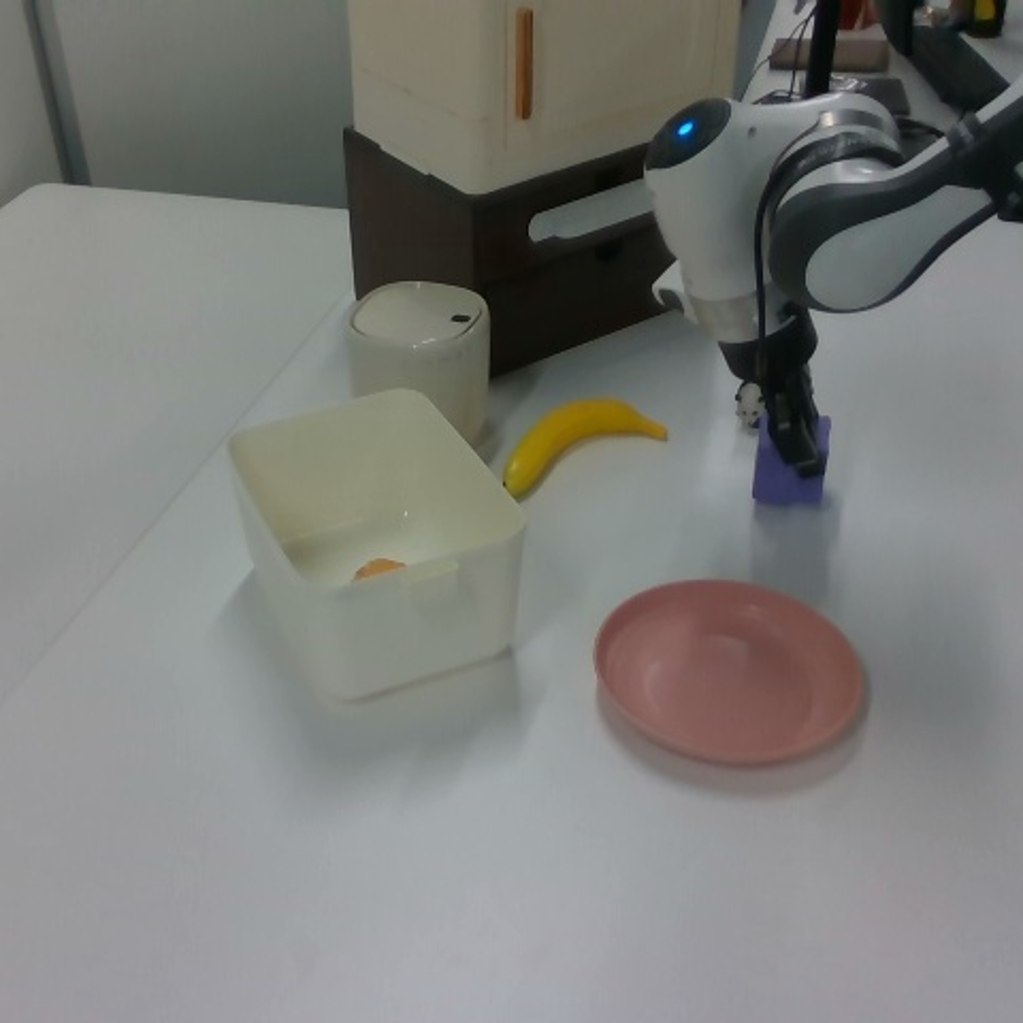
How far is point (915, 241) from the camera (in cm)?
85.1
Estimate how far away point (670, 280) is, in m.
1.07
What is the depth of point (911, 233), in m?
0.85
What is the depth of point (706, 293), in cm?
100.4
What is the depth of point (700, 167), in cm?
92.2
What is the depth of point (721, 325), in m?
1.02
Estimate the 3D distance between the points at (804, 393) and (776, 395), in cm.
3.2
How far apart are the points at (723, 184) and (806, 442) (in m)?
0.25
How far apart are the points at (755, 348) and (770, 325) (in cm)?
3.3
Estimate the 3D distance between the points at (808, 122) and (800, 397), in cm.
25.4
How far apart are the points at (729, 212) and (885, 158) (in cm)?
11.0
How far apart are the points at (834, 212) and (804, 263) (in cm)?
3.8
